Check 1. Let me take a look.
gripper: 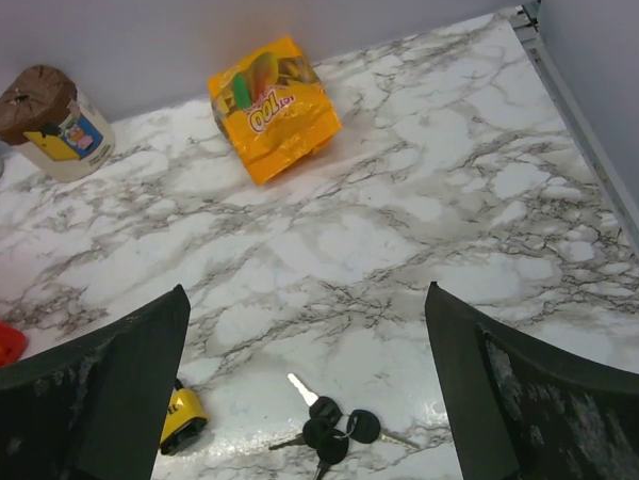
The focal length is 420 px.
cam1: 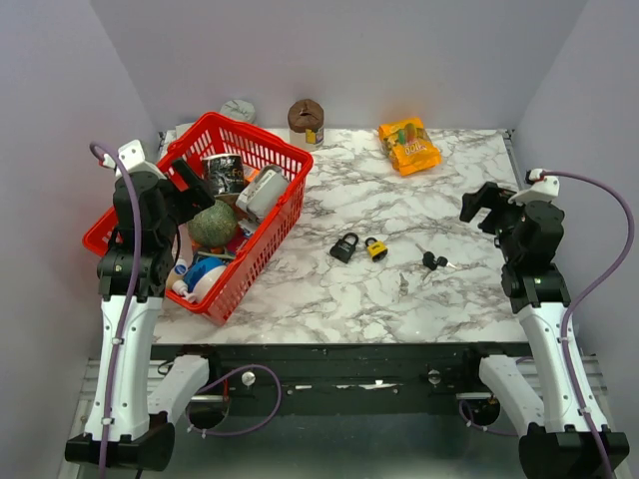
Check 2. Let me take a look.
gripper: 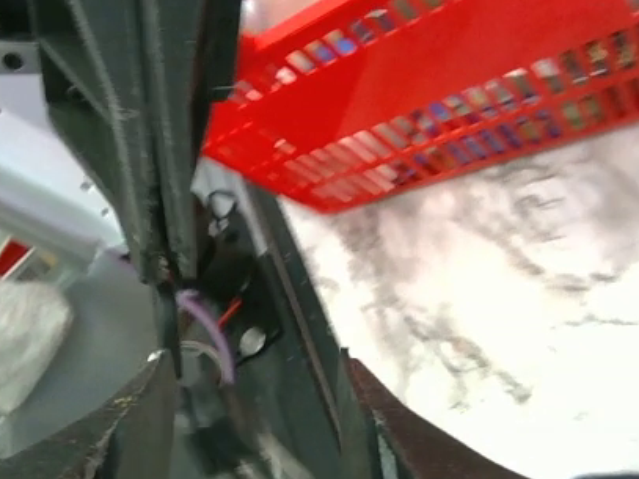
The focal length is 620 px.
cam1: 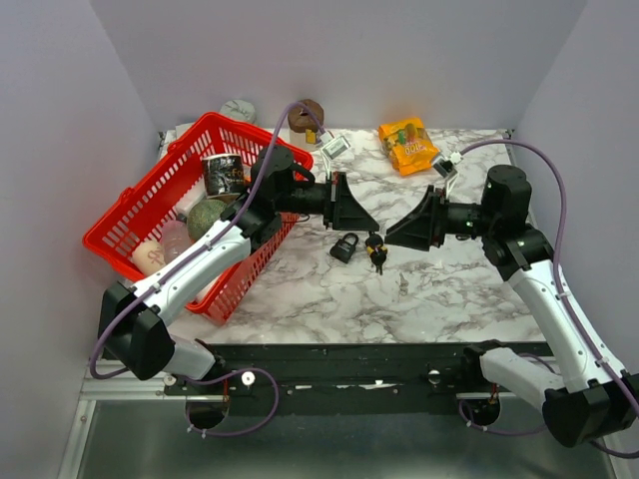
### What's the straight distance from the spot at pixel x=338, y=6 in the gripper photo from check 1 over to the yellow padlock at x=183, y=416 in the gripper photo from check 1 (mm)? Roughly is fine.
About 519mm

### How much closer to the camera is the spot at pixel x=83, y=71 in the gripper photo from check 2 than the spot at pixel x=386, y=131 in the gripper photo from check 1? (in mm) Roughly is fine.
352mm

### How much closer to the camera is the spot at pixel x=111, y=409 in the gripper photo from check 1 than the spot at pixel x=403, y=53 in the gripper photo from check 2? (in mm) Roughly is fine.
310mm

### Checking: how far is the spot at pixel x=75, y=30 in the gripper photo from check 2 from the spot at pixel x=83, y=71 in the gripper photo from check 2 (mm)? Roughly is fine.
About 14mm

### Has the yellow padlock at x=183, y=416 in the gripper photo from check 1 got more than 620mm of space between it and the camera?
No

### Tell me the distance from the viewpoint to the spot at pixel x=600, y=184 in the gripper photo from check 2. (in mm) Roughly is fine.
About 468mm

